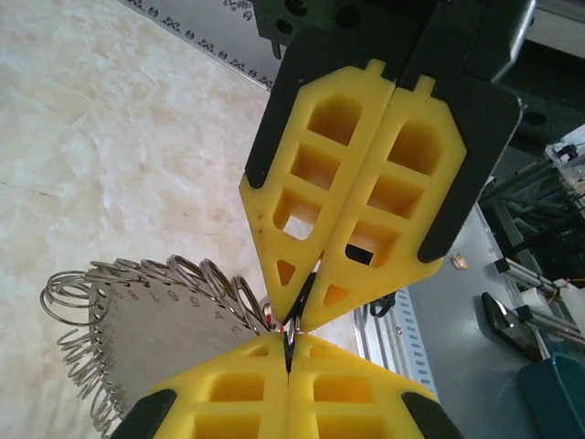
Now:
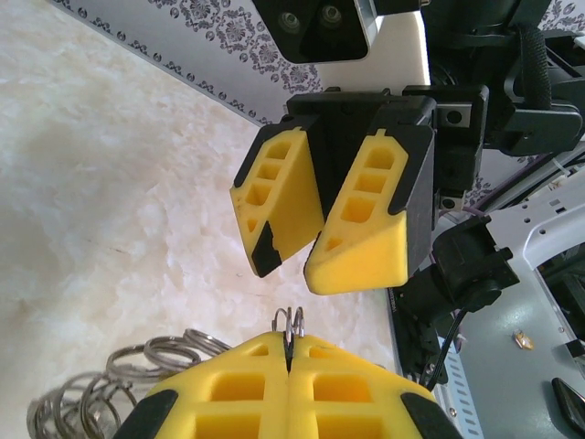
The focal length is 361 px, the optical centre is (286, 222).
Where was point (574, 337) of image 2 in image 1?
[501, 256]
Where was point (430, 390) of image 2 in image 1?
[379, 313]
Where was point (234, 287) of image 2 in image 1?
[182, 227]
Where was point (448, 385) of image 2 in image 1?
[395, 307]
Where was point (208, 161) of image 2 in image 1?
[143, 89]
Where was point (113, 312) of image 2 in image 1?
[45, 262]
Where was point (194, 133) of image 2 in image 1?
[122, 55]
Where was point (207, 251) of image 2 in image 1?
[148, 191]
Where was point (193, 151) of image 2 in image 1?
[123, 77]
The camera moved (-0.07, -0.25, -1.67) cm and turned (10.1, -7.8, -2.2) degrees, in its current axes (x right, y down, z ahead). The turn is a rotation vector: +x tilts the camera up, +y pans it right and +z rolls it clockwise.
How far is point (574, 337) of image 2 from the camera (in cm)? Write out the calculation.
In image 1: (501, 256)
Lens distortion: small
Corrected for the turn = (501, 256) rotated by (-10.1, 7.8, 2.2) degrees = (581, 340)
Disparity in x = 581 − 574 = 7 px, too small to triangulate
Estimated depth ≈ 76.4 cm
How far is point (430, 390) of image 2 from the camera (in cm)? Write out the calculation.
In image 1: (379, 313)
Lens distortion: small
Corrected for the turn = (379, 313) rotated by (-10.1, 7.8, 2.2) degrees = (437, 396)
Disparity in x = 437 − 430 = 7 px, too small to triangulate
Estimated depth ≈ 39.8 cm
